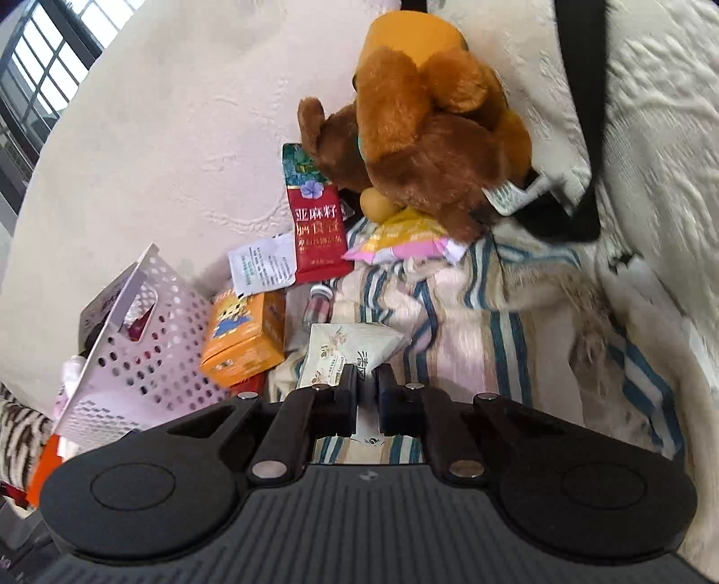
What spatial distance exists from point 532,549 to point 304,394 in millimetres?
73

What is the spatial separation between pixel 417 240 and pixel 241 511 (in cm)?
20.3

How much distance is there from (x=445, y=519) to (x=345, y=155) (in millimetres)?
273

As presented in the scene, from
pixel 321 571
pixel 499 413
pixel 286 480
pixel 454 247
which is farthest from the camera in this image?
pixel 454 247

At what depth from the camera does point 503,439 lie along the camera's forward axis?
0.219 ft

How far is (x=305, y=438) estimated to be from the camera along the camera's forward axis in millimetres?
71

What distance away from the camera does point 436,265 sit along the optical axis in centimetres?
21.5

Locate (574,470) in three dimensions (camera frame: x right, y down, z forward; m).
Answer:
(0.041, 0.032, 0.051)

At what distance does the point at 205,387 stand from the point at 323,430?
259mm

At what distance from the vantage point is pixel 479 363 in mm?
154

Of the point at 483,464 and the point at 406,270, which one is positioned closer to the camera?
the point at 483,464

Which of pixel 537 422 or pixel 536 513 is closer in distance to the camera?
pixel 536 513

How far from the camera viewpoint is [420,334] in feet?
0.634

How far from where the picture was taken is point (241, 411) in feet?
0.267

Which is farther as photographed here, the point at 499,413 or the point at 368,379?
the point at 368,379

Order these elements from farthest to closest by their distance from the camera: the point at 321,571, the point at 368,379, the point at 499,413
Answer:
the point at 368,379 > the point at 499,413 > the point at 321,571

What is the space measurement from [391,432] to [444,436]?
0.088 ft

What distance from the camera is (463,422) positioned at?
3.05 inches

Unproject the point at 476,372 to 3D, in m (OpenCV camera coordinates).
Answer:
(0.052, 0.031, 0.151)

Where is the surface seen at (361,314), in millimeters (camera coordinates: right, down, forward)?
(-4, 5, 242)

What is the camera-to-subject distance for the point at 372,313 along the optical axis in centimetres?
23.5

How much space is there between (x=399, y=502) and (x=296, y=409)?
41 mm

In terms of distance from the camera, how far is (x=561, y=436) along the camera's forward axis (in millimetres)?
63
